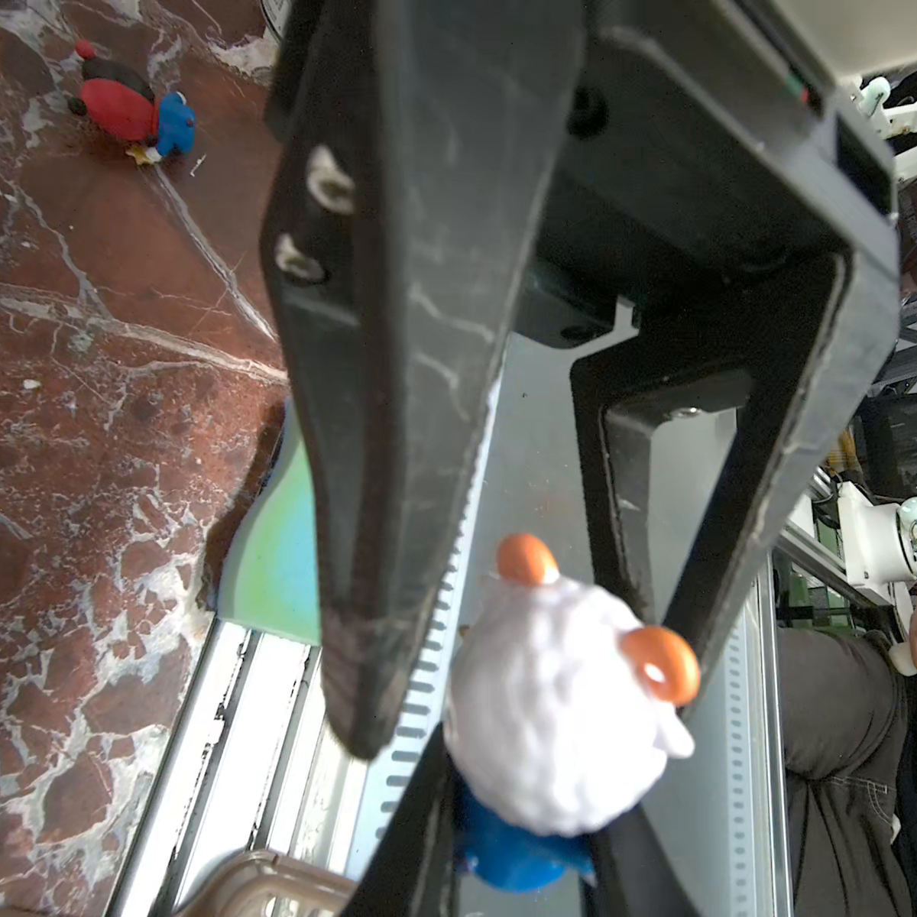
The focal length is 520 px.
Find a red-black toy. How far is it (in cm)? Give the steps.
Position in the image: (120, 106)
Edges: (112, 134), (143, 78)
Apparent span = sqrt((143 - 112)**2 + (134 - 78)**2) = 64 px
Real span ~ 2.9 cm
Distance = focal length * real span / apparent span = 520 * 2.9 / 64 = 23.6 cm
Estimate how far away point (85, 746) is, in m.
0.199
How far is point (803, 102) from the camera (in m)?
0.077
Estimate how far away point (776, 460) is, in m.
0.082
